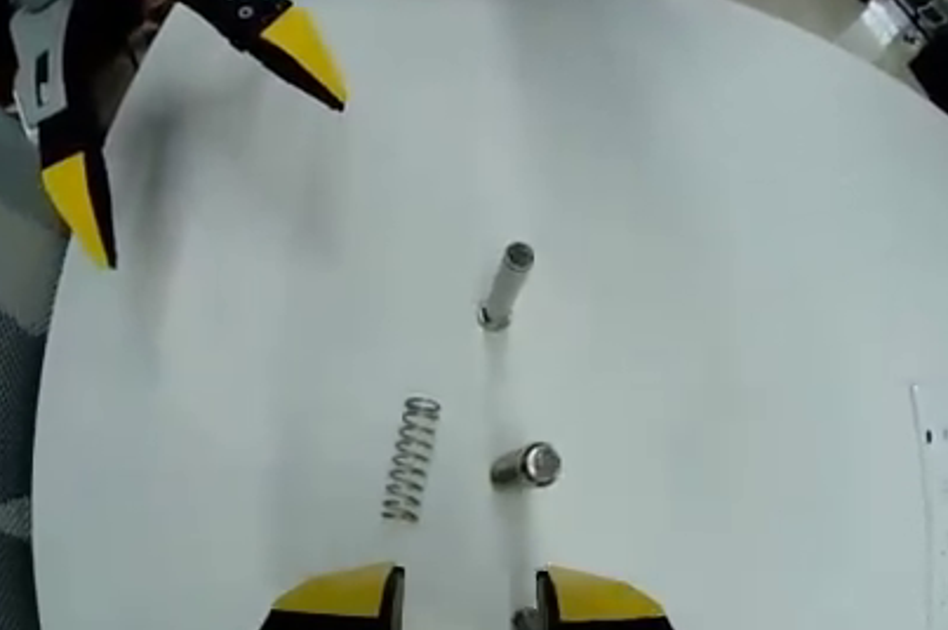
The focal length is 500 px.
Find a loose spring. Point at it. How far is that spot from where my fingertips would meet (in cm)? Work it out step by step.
Where the fingertips would meet: pixel (473, 582), depth ≈ 12.5 cm
Loose spring: pixel (412, 457), depth ≈ 21.3 cm
Ahead = object depth - fingertip depth = 21.3 - 12.5 = 8.8 cm
Right of the fingertips ≈ -2.4 cm
Down from the fingertips ≈ -1.8 cm
Distance = √(ahead² + right² + down²) = √(8.8² + (-2.4)² + (-1.8)²) = 9.3 cm
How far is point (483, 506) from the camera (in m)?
0.209
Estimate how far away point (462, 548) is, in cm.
20.2
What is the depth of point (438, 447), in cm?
21.5
